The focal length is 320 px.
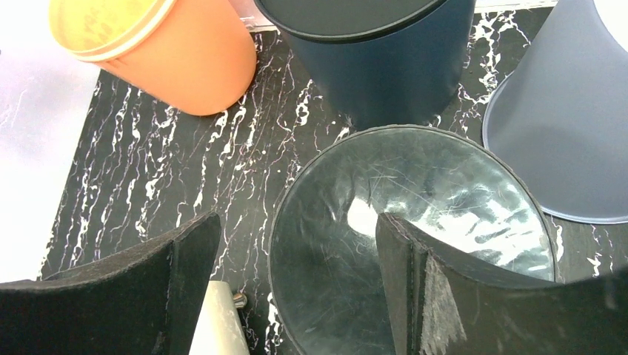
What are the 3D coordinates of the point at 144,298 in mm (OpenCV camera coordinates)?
(-43, 30, 80)

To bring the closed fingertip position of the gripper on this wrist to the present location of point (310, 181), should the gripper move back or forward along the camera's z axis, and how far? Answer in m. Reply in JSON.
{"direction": "forward", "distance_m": 0.093}

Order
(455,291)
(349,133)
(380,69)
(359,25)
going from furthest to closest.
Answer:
(349,133)
(380,69)
(359,25)
(455,291)

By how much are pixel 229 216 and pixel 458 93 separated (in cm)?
43.2

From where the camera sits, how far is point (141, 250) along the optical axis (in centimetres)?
9.1

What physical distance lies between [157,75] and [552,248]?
0.512 meters

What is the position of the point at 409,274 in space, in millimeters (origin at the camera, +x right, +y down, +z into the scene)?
(30, 30, 102)

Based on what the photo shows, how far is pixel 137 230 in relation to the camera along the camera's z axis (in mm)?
636

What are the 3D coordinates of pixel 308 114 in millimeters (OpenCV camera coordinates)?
(-11, -118, 570)

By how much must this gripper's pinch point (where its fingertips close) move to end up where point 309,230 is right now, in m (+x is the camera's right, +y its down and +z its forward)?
(0.004, 0.019, 0.085)

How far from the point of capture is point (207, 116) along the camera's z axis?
644 mm

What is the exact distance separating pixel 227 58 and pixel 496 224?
484 mm

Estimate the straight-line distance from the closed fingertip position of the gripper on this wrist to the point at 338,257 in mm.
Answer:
86

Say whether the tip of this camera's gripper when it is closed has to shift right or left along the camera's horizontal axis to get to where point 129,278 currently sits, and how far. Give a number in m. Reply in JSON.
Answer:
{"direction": "left", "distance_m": 0.035}

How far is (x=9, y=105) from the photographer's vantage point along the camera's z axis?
2.154 feet

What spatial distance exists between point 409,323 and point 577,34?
0.253 metres

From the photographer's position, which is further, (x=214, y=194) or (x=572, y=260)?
(x=214, y=194)

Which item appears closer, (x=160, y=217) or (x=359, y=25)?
(x=359, y=25)

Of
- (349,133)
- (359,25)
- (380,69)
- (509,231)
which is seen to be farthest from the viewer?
(349,133)

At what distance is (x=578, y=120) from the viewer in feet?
0.849

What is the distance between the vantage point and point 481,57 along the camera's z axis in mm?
494

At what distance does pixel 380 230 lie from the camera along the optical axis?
0.459ft

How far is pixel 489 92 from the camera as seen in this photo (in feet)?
1.566

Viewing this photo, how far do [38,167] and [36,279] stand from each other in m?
0.249

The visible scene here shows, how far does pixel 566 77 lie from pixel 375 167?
0.568 ft

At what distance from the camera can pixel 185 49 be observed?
1.515 feet

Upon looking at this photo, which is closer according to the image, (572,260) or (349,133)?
(572,260)
